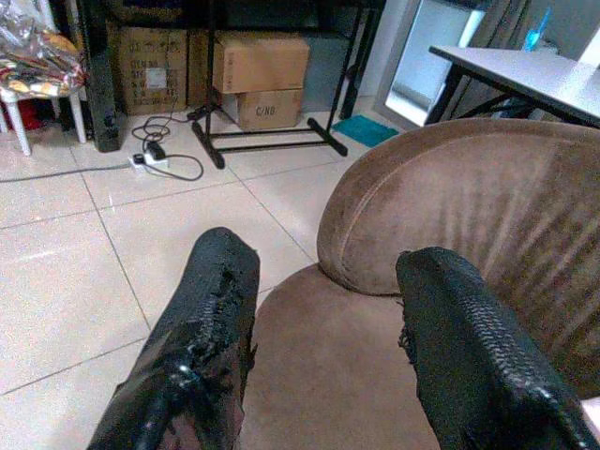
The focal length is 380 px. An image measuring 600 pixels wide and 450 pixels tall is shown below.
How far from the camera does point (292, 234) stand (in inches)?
55.62

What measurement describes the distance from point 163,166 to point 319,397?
1295 millimetres

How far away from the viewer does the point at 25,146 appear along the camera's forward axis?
1.473 m

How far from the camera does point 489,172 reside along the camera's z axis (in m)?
0.646

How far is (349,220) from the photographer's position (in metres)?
0.655

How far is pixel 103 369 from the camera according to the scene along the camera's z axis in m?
0.902

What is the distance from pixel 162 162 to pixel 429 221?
123.3cm

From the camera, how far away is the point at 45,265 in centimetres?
110.0

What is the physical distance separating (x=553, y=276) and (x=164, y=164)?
55.52 inches

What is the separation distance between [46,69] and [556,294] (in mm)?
1641

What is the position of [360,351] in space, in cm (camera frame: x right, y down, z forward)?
(9.1, 20.2, 60.1)

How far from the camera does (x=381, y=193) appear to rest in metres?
0.638

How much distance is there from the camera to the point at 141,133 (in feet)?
5.769

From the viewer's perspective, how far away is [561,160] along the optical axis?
2.076ft

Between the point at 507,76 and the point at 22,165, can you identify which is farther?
the point at 22,165

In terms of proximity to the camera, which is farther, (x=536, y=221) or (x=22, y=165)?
(x=22, y=165)

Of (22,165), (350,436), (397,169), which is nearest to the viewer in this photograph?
(350,436)

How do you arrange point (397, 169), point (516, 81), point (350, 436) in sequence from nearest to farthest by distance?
point (350, 436) → point (397, 169) → point (516, 81)

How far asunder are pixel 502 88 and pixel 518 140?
26.8 centimetres

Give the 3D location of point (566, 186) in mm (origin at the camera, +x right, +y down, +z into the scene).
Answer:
(431, -60, 623)

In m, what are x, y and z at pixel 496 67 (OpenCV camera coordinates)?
(0.455, -0.364, 0.894)

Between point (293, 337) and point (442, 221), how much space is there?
32.1cm
